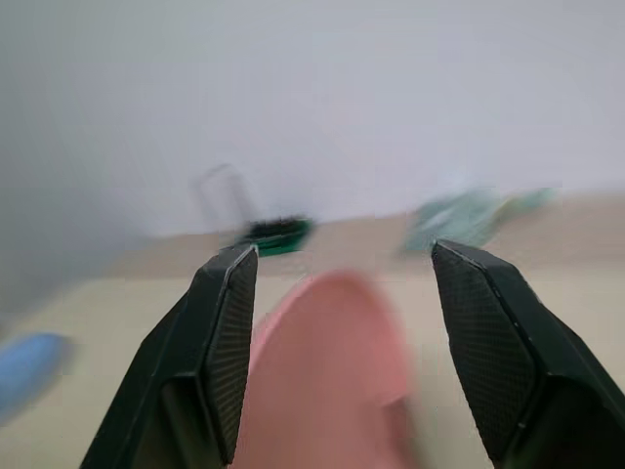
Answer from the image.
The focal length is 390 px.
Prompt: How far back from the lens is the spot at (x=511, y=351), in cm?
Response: 6.4

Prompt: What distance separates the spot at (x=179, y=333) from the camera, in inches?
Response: 2.5

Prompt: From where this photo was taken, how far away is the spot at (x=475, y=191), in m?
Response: 0.593

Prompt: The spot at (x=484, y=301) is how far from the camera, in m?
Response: 0.072

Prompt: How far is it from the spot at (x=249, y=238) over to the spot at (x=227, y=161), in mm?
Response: 164

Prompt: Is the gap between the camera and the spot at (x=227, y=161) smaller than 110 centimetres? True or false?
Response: true

